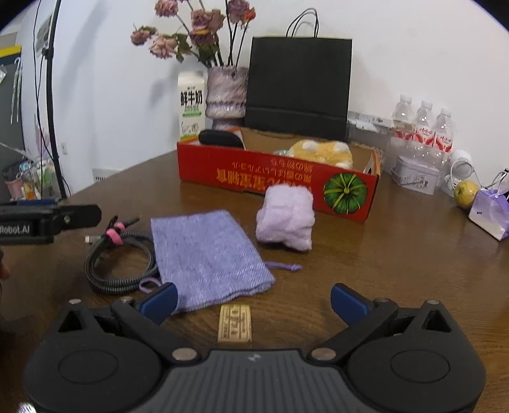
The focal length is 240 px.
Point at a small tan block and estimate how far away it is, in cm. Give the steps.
Pixel: (235, 322)
Endpoints: (218, 323), (251, 323)
Size in the image = 251 - 218 = 33 px
True size ≈ 2.2 cm
Distance from the camera = focal length * true size / size in the image = 240 * 2.2 / 33 = 16.0 cm
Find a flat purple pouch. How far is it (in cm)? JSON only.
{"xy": [206, 256], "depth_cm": 21.9}
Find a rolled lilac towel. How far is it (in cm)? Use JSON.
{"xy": [286, 220], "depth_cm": 21.7}
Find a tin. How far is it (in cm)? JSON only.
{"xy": [415, 178], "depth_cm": 43.9}
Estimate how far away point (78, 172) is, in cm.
114.1
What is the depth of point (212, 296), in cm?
17.4
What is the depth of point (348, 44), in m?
0.367
